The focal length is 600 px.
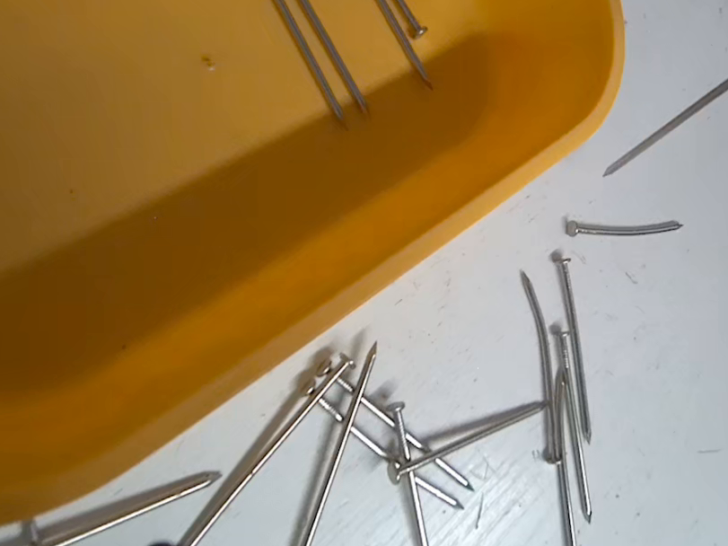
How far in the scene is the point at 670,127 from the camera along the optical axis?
28.9 cm

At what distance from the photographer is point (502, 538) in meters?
0.234

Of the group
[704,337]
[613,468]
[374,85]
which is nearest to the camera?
[374,85]

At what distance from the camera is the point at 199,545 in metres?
0.200

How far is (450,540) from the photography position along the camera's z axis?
22.7 centimetres

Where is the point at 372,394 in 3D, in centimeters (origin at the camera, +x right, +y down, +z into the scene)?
(0.5, 4.0, 22.2)

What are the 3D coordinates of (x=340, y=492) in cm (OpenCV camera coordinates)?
(-0.6, 6.9, 21.6)

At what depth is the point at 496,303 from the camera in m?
0.243

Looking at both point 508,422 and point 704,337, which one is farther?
point 704,337

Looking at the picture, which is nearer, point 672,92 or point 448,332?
point 448,332

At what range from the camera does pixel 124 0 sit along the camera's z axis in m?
0.203

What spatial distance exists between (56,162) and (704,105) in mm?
298

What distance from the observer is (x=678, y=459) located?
269mm

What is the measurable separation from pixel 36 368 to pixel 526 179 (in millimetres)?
146

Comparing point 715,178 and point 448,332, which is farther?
point 715,178

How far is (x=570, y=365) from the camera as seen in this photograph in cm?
25.1

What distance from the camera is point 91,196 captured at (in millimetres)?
196

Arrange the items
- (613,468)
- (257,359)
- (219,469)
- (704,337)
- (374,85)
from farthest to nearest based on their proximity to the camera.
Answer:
(704,337) > (613,468) > (374,85) > (219,469) > (257,359)

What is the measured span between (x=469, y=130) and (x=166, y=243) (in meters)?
0.119

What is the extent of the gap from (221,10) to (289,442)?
0.452ft

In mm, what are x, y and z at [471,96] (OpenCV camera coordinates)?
(46, -69, 243)

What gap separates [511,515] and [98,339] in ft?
0.513

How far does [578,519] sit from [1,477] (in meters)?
0.202
